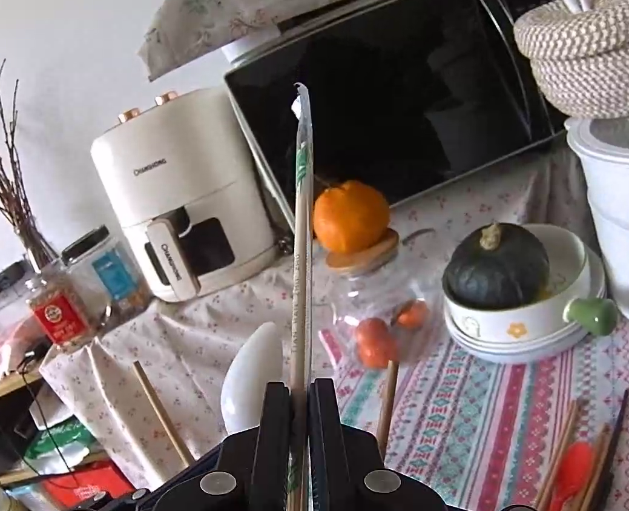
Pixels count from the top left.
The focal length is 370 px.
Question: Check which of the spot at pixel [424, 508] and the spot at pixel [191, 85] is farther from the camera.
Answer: It's the spot at pixel [191, 85].

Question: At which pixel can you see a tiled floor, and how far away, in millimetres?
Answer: No tiled floor in view, so I can't say.

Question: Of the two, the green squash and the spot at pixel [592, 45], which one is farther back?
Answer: It's the green squash.

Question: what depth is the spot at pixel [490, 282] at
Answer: The camera is 384 mm from the spot at pixel [490, 282].

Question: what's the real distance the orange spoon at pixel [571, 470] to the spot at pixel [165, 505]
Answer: Estimated: 311 mm.

